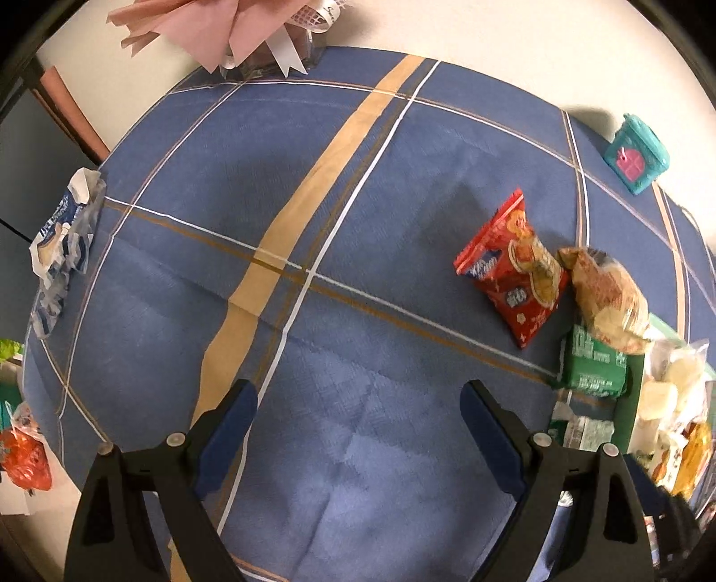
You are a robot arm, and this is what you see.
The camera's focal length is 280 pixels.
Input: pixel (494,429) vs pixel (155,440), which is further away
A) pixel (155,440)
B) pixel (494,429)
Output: A) pixel (155,440)
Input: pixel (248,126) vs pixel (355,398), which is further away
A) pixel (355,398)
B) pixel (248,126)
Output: B) pixel (248,126)
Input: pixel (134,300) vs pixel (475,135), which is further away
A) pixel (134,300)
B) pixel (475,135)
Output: B) pixel (475,135)
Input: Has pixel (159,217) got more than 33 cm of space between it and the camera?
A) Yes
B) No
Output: B) No
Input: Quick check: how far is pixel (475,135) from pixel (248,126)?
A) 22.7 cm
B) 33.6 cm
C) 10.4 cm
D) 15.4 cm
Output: A) 22.7 cm
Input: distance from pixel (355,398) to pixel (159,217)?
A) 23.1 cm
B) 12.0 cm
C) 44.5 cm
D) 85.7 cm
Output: A) 23.1 cm
